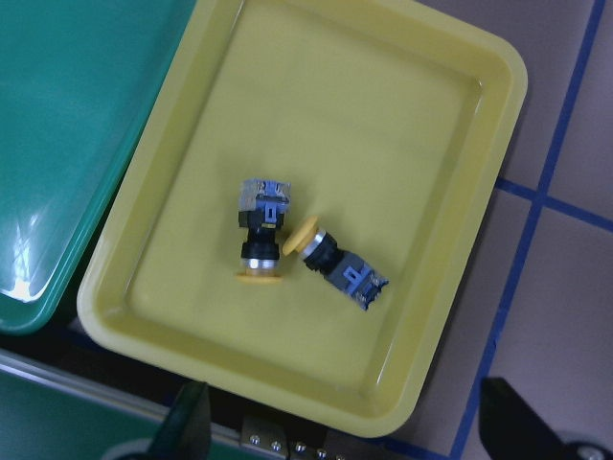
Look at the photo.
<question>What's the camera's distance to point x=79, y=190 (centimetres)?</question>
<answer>Estimated at 35.2 cm.</answer>
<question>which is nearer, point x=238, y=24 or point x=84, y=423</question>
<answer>Point x=84, y=423, I think.</answer>
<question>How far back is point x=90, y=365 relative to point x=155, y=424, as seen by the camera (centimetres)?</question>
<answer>Around 6.4 cm, I think.</answer>
